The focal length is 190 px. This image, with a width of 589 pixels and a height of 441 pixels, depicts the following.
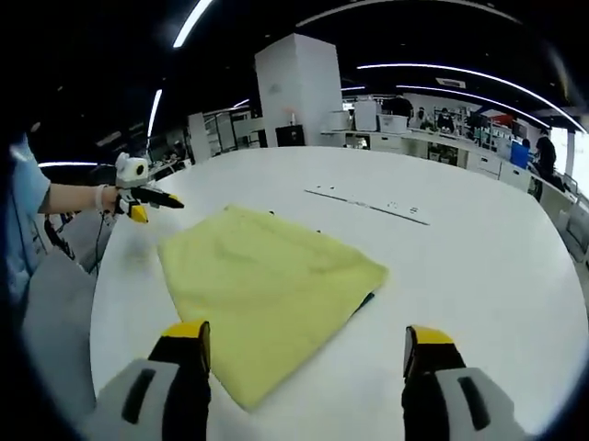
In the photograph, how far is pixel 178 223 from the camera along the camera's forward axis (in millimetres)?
404

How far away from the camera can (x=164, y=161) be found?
4171 millimetres

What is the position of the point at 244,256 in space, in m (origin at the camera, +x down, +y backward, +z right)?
(0.031, -0.264, -0.085)

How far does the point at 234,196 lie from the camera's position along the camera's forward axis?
19.69 inches

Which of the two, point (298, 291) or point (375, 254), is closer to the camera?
point (298, 291)

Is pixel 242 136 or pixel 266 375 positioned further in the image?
pixel 242 136

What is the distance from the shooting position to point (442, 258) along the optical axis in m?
0.215

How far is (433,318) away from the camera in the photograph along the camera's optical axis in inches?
5.86

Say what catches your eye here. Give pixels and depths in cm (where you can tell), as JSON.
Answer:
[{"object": "strip", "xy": [368, 206], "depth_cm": 36.1}, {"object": "table", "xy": [479, 257]}, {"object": "garment", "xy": [262, 290], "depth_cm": 20.8}]

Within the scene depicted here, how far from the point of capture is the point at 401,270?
0.212 meters

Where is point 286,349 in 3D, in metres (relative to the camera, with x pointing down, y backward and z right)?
(0.099, -0.146, -0.016)

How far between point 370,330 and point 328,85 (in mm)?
3285

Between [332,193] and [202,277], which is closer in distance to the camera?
[202,277]

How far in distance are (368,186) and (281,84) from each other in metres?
2.852

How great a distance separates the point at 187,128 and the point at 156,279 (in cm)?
612.2

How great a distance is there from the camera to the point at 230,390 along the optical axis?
112mm

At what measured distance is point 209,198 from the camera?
1.709 ft

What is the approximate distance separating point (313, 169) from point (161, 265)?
1.753 ft
